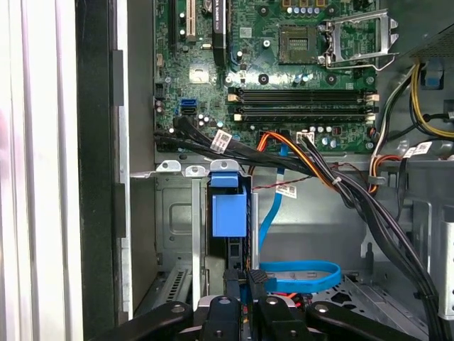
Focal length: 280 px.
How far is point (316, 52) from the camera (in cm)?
31.2
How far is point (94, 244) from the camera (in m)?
0.16
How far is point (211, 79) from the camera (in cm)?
31.4
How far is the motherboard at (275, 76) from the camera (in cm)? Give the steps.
True span ≈ 24.7 cm
Edge pixels: (154, 76), (375, 76)
Apparent span = 375 − 154 = 221 px
Distance = focal length × true span ÷ apparent span = 280 × 24.7 ÷ 221 = 31.3 cm
